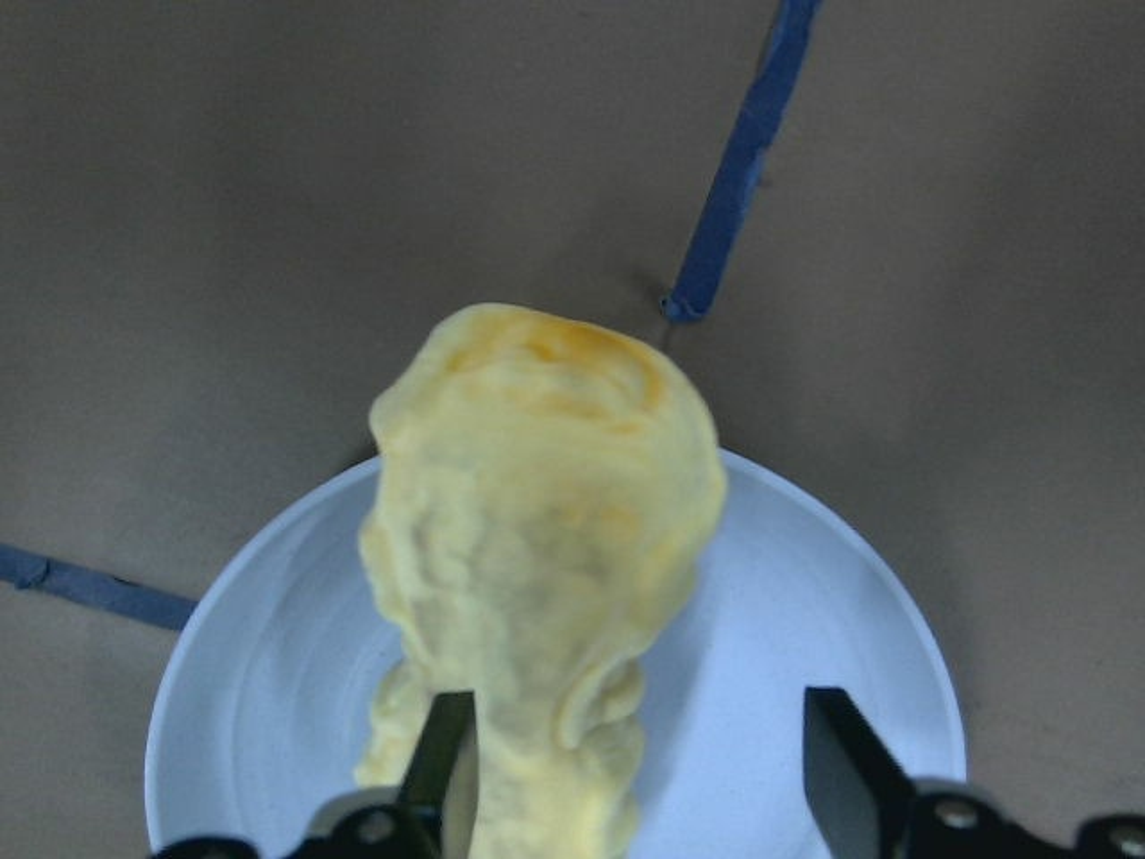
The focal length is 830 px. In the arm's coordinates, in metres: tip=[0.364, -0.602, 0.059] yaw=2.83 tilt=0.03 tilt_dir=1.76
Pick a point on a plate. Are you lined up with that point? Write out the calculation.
Plate: at (283, 652)
Where the gripper would land: (630, 688)
Gap right in the picture ≈ -0.085 m
Gap up in the picture ≈ -0.005 m (measured in the arm's xy plane; from this camera angle, the point appears above the landing spot)
Picture right, in the arm's axes = (cos(yaw), sin(yaw)) = (cos(2.83), sin(2.83)) = (-0.952, 0.307)
Picture up, in the arm's axes = (-sin(yaw), cos(yaw)) = (-0.307, -0.952)
Move = gap right × picture right + gap up × picture up = -0.085 × (-0.952, 0.307) + (-0.005) × (-0.307, -0.952) = (0.082, -0.021) m
Goal = tip + move = (0.364, -0.602) + (0.082, -0.021) = (0.446, -0.623) m
Length of the move = √(0.082² + (-0.021)²) = 0.085 m
Lined up (within 0.02 m)? 0.085 ≥ 0.02, so no
